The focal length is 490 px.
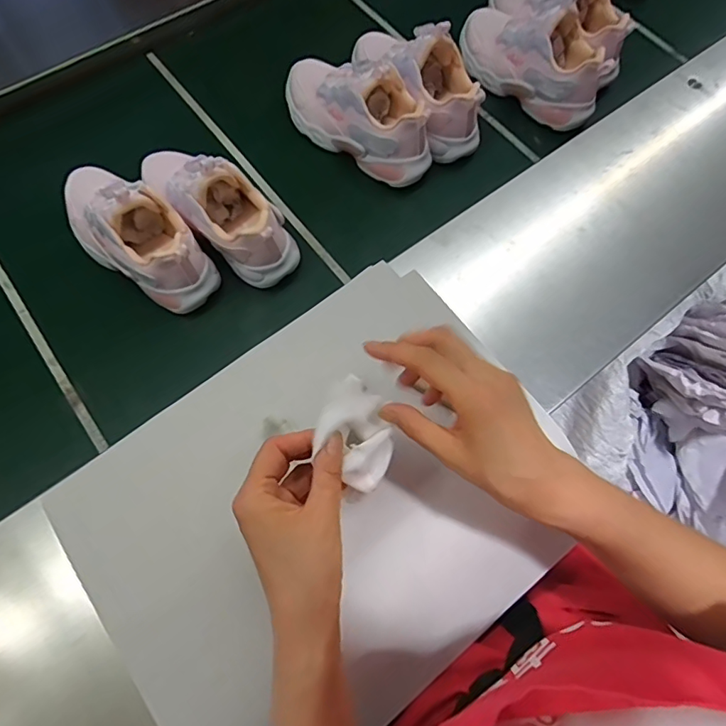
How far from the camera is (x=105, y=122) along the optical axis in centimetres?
64.8

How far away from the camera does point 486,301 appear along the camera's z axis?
1.759 ft

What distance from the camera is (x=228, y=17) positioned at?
0.731 metres

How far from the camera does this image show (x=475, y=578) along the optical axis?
393mm

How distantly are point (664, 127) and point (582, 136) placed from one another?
0.114 metres

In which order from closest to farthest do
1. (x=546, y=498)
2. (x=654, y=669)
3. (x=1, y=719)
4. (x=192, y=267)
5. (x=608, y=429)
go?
(x=654, y=669), (x=546, y=498), (x=192, y=267), (x=608, y=429), (x=1, y=719)

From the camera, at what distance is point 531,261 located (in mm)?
555

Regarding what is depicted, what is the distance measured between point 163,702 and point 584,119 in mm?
786

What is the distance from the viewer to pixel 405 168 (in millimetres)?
597

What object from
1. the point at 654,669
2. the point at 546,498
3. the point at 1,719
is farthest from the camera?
the point at 1,719

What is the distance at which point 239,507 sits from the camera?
11.59 inches

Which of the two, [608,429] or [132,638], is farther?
[608,429]

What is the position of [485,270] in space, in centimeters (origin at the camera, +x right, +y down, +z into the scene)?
(13.8, -10.4, 54.9)

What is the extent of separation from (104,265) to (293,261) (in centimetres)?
22.0

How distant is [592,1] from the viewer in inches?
25.57

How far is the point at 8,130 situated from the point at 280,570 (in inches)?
27.51

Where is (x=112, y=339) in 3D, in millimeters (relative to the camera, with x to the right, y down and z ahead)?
(-275, -25, 535)

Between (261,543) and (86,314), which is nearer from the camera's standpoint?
(261,543)

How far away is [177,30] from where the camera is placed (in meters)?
0.712

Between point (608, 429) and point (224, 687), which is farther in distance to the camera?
point (608, 429)

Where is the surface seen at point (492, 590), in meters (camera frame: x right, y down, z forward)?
(0.106, 0.185, 0.396)

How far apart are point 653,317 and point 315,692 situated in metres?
0.496

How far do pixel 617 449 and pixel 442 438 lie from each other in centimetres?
43.8
